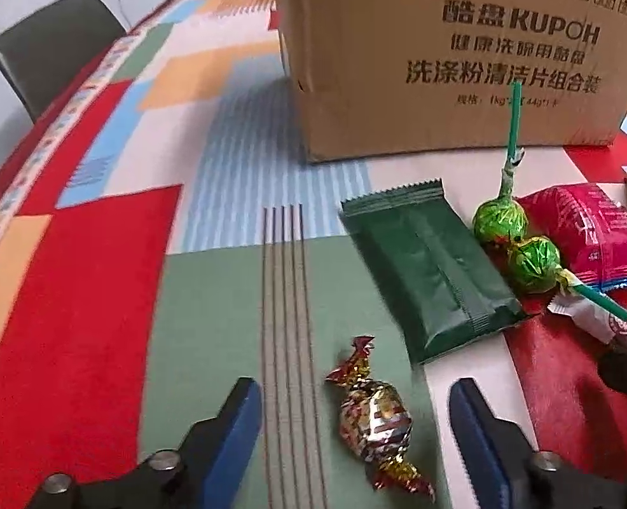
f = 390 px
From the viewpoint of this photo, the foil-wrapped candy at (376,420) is 11.3 centimeters away.
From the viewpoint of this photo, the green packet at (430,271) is 15.5 centimeters away.
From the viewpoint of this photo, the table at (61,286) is 17.7 centimeters away.
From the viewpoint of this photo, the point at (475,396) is 9.5 centimeters away.
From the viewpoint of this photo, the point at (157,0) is 161.0 centimeters away.
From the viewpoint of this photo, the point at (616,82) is 17.8 centimeters away.
